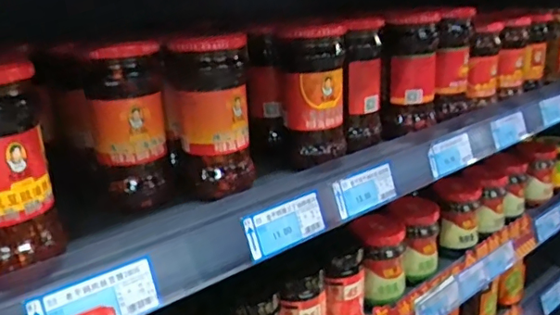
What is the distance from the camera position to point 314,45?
0.480 m

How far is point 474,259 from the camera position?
2.364 feet

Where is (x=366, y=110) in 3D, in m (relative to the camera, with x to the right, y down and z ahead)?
(0.089, -0.048, 0.539)

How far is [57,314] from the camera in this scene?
0.332m

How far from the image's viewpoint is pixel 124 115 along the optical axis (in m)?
0.405

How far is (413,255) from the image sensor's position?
0.644 metres

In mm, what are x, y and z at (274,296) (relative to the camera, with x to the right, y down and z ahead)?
(-5, 132, 493)

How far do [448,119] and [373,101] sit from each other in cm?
12.6

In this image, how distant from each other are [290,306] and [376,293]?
0.138 meters

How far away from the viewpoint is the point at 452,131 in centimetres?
61.3

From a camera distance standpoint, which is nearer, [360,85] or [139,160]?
[139,160]

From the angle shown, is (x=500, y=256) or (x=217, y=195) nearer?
(x=217, y=195)

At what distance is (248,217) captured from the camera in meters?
0.427

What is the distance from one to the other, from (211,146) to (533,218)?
63.6cm

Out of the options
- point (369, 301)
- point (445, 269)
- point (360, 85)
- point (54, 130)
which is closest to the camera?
point (54, 130)

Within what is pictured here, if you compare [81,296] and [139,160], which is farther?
[139,160]

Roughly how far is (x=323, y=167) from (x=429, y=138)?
0.539 ft

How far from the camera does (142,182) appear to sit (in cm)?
43.6

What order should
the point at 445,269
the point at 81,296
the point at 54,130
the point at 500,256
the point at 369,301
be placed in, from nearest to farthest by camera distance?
1. the point at 81,296
2. the point at 54,130
3. the point at 369,301
4. the point at 445,269
5. the point at 500,256

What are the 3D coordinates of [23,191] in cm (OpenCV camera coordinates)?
(-15.5, 2.1, 31.7)

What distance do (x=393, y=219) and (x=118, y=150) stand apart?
0.355 metres

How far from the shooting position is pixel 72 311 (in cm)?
33.8

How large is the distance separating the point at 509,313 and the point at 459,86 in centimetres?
46.5
